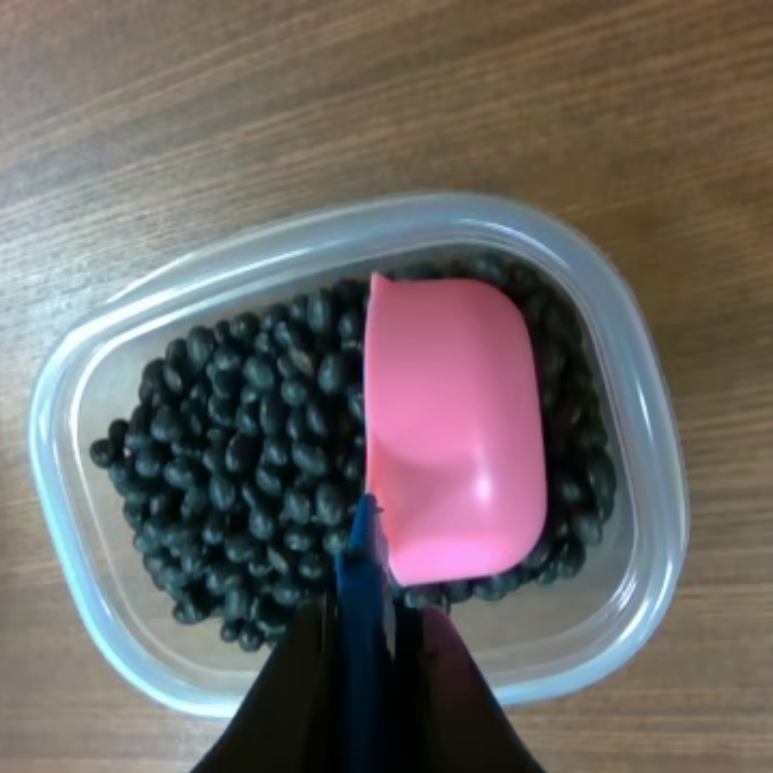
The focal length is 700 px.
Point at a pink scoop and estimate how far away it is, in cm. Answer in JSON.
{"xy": [451, 406], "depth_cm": 13.9}
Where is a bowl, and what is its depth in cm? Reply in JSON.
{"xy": [550, 636], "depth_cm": 16.3}
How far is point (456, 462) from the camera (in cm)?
13.9
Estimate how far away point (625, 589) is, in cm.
15.2
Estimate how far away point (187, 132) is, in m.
0.238
